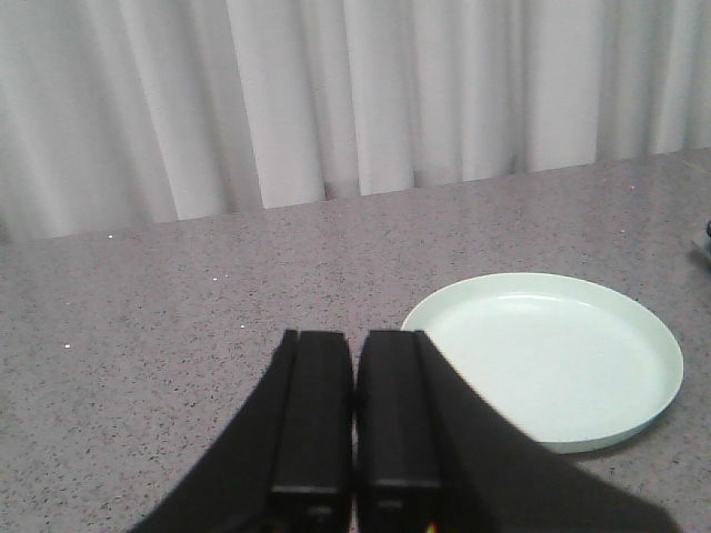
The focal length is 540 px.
[request] Is the separation between the spot at x=224, y=244 and the camera under 1.3 metres? Reply YES or NO.
[reply] YES.
[request] Of the plate @ x=552, y=358 and the spot at x=146, y=82, which lies nearer to the camera? Reply in plain English.
[reply] Comparing how far the plate @ x=552, y=358 and the spot at x=146, y=82 are from the camera, the nearer is the plate @ x=552, y=358.
[request] Need to know if the spot at x=491, y=498 is further from the camera than the spot at x=367, y=91. Reply YES or NO.
[reply] NO.
[request] Now determine: the spot at x=568, y=359 or the spot at x=661, y=82, which is farther from the camera? Reply in plain English.
[reply] Of the spot at x=568, y=359 and the spot at x=661, y=82, the one sitting further away is the spot at x=661, y=82.
[request] Depth of the spot at x=584, y=288 from the viewer? Reply in plain English.
[reply] The estimated depth of the spot at x=584, y=288 from the camera is 0.432 metres.
